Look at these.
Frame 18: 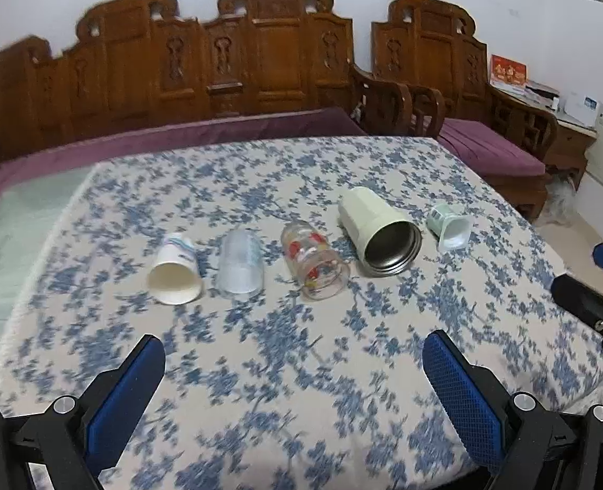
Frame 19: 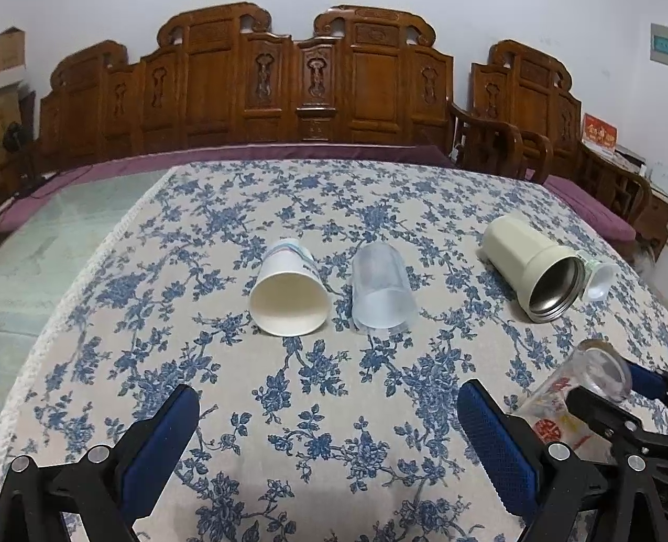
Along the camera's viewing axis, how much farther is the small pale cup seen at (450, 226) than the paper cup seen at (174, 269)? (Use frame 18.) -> Close to 10.6 cm.
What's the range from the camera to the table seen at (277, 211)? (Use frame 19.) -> It's roughly 49.4 cm from the lens.
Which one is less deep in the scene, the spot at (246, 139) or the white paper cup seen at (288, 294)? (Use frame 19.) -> Closer: the white paper cup seen at (288, 294)
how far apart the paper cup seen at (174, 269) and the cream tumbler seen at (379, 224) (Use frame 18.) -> Somewhere around 26.3 cm.
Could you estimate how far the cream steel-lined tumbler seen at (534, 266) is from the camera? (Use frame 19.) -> Around 29.6 cm.
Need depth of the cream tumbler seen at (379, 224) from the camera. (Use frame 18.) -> I'd estimate 40.3 cm.
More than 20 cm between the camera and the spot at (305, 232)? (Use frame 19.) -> yes
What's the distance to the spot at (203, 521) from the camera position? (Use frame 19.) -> About 15.1 cm from the camera.
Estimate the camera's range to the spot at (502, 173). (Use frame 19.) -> That's 85.7 cm.
